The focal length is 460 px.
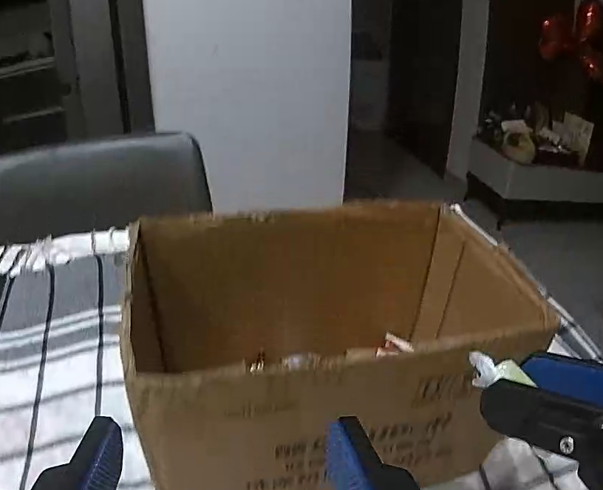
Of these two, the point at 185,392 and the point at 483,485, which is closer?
the point at 185,392

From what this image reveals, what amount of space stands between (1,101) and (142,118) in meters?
2.240

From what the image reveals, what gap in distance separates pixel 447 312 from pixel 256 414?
0.209 m

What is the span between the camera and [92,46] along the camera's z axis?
1.230m

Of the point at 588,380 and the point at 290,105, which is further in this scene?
the point at 290,105

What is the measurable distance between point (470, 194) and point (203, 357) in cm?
251.5

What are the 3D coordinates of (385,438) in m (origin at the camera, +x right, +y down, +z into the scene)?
(0.049, 0.104, 0.233)

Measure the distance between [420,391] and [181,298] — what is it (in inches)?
7.41

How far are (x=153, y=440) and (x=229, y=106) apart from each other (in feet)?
4.031

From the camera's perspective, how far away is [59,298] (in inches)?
17.98

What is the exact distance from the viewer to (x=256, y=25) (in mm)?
1199

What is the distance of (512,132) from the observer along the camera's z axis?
2148mm

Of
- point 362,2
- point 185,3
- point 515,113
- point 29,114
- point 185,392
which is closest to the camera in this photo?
point 185,392

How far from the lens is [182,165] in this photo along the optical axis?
2.101 ft

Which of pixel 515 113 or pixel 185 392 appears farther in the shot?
pixel 515 113

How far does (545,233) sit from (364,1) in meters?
2.168

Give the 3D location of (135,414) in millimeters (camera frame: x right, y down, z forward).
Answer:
(-73, 75, 182)

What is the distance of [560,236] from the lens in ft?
7.623

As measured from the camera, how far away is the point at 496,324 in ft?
0.940

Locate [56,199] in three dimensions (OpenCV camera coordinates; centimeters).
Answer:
(-35.4, -7.6, 59.7)

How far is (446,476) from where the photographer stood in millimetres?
287

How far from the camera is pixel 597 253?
2.203 m

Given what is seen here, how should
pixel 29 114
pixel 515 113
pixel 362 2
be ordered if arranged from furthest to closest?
pixel 362 2, pixel 29 114, pixel 515 113
